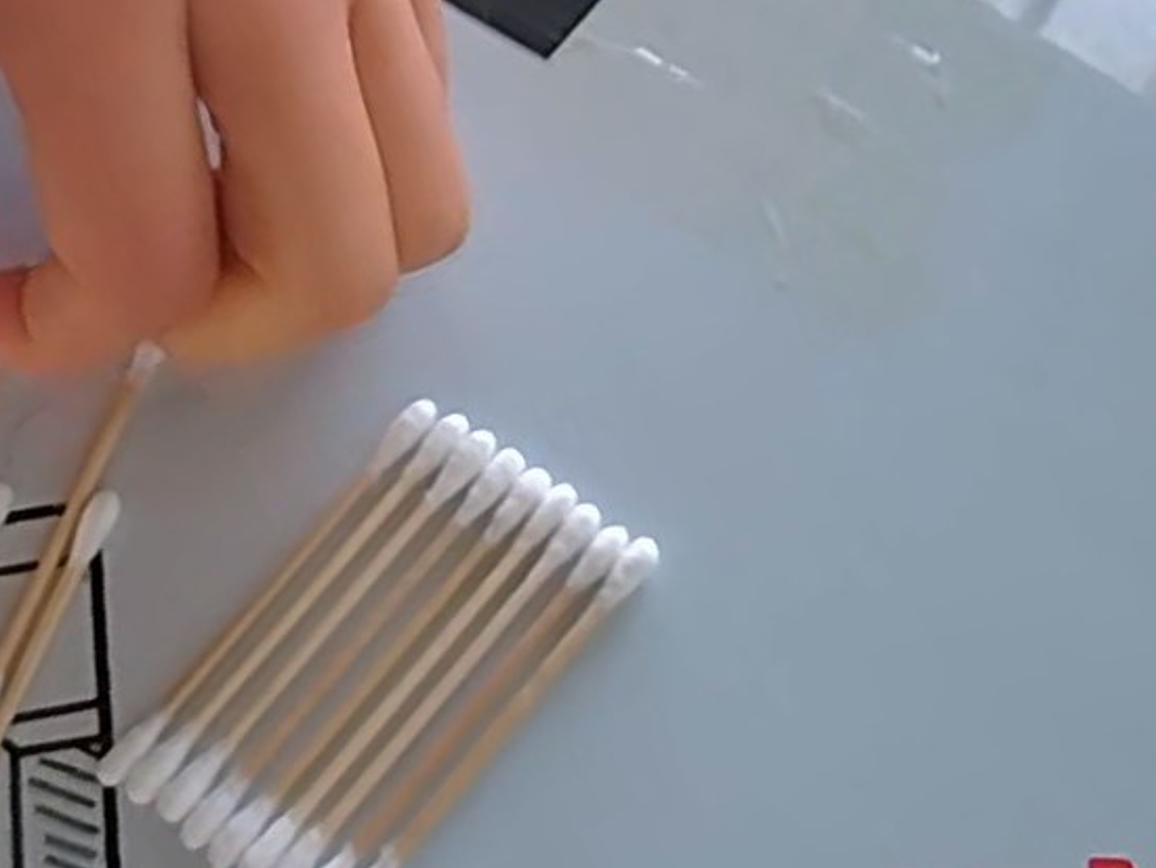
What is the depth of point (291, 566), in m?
0.190
